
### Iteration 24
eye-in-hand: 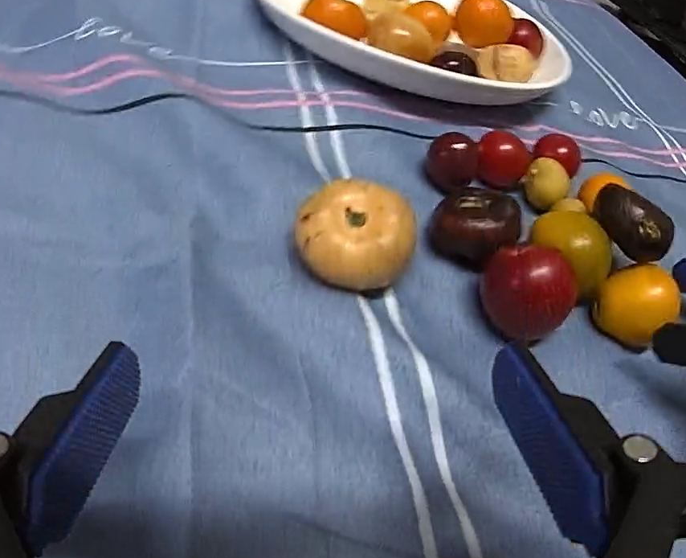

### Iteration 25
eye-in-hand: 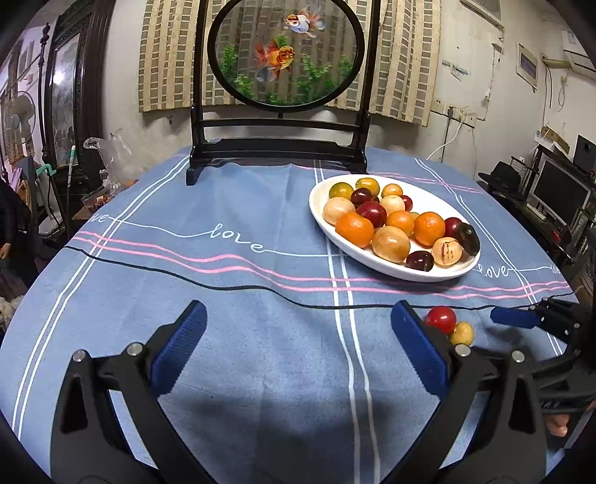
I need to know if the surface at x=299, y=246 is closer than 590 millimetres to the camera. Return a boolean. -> True
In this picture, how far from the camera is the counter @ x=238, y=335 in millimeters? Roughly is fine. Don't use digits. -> One hundred sixty-seven millimetres
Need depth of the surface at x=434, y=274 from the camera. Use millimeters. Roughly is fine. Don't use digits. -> One hundred ninety-three millimetres
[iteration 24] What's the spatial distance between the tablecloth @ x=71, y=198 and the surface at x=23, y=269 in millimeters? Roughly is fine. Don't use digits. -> Forty-one millimetres
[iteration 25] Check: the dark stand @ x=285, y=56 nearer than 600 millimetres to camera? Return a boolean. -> True
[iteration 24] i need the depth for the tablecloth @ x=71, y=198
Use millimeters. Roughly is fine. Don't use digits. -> One hundred eighty-three millimetres
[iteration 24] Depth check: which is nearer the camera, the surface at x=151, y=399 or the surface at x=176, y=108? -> The surface at x=151, y=399
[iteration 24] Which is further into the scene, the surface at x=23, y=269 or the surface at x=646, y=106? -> The surface at x=646, y=106
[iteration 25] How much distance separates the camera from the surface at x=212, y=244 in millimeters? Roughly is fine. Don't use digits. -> Two hundred forty-three millimetres
